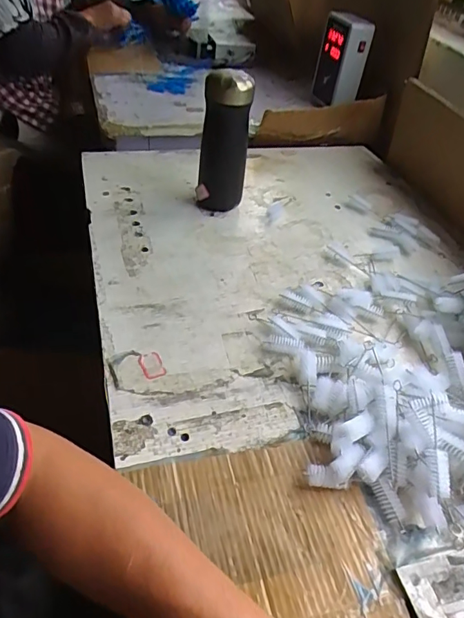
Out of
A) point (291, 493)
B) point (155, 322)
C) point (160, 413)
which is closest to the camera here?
point (291, 493)

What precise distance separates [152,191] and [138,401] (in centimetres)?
49.0

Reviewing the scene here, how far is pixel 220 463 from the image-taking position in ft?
1.530

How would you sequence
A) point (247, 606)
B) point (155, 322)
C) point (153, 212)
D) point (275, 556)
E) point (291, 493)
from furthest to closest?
point (153, 212) → point (155, 322) → point (291, 493) → point (275, 556) → point (247, 606)

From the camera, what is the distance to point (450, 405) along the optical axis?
0.496 m

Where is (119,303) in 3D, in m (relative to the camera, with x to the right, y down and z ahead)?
(-0.143, -0.007, 0.616)

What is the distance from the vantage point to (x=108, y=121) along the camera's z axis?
1.006 m

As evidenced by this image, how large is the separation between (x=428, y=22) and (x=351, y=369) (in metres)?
0.836

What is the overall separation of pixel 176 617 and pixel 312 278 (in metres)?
0.486

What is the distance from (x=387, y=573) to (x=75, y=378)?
1.906ft

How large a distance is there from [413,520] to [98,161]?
0.830 meters

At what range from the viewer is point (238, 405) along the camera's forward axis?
0.520 m

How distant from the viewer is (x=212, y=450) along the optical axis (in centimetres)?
47.7

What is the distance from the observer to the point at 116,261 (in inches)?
27.21

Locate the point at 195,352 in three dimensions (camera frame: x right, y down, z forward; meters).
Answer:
(-0.043, 0.051, 0.571)

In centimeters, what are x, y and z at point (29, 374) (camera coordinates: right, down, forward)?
(-34.2, 11.1, 81.8)

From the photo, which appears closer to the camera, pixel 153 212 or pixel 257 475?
pixel 257 475

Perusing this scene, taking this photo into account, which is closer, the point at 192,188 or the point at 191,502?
the point at 191,502

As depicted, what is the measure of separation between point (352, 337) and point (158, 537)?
34.9 centimetres

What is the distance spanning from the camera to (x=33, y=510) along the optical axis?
32.2 centimetres

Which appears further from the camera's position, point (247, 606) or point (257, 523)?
point (257, 523)

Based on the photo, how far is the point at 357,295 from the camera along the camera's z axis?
0.633 meters

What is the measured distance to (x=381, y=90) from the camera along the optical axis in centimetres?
110.4
